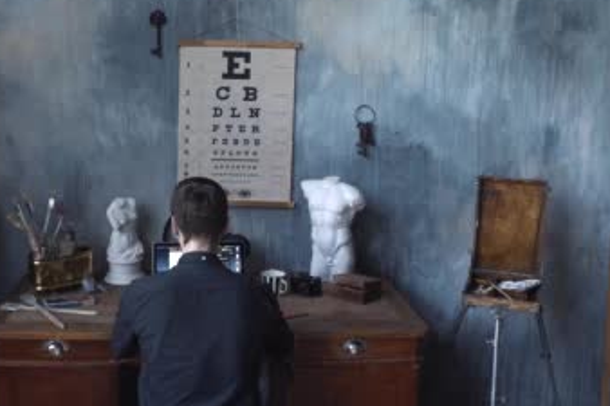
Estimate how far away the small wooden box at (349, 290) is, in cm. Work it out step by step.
Edge pixels: (325, 282), (381, 295)
Real size parallel to the image plane: about 19.1 cm
Size in the image = sqrt((381 - 325)^2 + (295 - 282)^2) = 57 px
Focal length: about 790 px
Distance from the camera = focal length * real size / size in the image = 790 * 19.1 / 57 = 264.7 cm
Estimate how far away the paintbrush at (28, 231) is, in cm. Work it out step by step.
Edge pixels: (19, 199), (36, 258)
Real size parallel to the image plane: about 20.1 cm
Size in the image = sqrt((36 - 19)^2 + (258 - 199)^2) = 61 px
Distance from the camera = focal length * real size / size in the image = 790 * 20.1 / 61 = 260.3 cm
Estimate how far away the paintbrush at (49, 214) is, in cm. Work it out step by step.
Edge pixels: (52, 196), (43, 237)
Real size parallel to the image plane: about 14.5 cm
Size in the image = sqrt((52 - 43)^2 + (237 - 196)^2) = 42 px
Distance from the camera = focal length * real size / size in the image = 790 * 14.5 / 42 = 272.7 cm
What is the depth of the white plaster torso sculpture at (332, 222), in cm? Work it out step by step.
Edge pixels: (330, 176), (340, 275)
Real size parallel to the image plane: about 34.6 cm
Size in the image = sqrt((340 - 330)^2 + (275 - 176)^2) = 100 px
Distance from the camera = focal length * real size / size in the image = 790 * 34.6 / 100 = 273.3 cm
